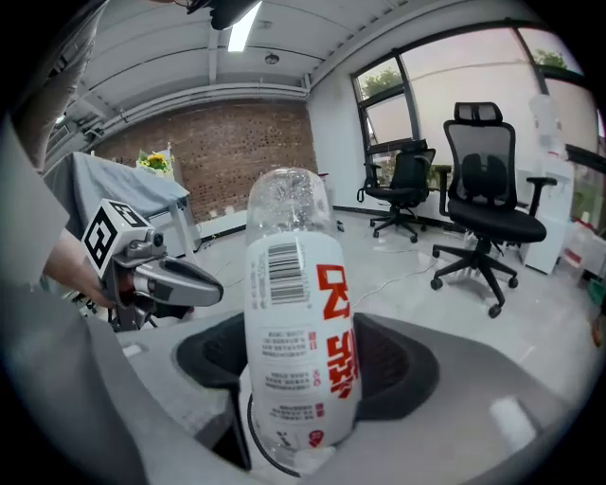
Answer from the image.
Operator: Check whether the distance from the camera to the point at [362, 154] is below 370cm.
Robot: yep
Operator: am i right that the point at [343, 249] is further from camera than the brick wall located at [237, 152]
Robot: nope
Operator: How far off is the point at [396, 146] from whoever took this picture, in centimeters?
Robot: Depth: 170.6cm.
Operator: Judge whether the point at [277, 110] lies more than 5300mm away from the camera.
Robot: nope
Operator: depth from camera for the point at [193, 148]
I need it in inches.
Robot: The depth is 72.1in.
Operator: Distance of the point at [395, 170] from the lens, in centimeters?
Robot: I'd say 151.4cm.
